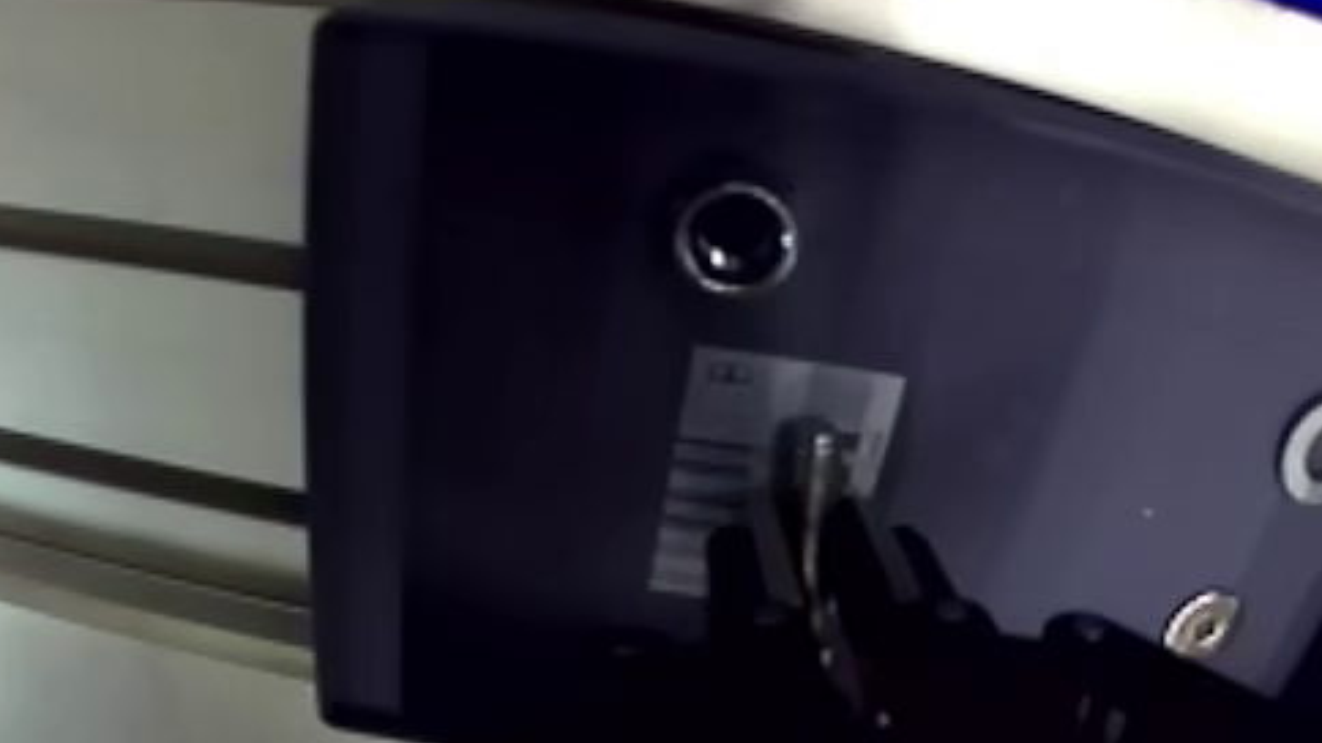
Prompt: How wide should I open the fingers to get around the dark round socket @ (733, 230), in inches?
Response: 0.7 inches

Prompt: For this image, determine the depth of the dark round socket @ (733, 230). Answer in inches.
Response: 6.0 inches

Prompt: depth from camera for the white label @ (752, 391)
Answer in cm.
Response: 17.3 centimetres

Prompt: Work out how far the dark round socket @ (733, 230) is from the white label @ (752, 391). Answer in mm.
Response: 31 millimetres

